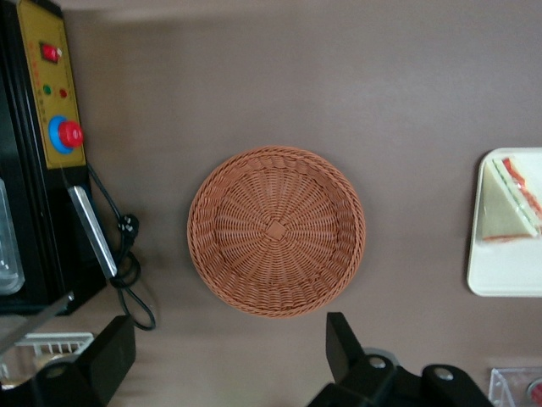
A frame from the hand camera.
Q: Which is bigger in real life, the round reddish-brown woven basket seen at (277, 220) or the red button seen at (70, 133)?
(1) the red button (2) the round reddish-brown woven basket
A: 2
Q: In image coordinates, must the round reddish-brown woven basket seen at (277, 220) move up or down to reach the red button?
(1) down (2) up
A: 2
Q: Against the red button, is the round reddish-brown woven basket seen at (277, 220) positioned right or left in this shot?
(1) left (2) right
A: 2
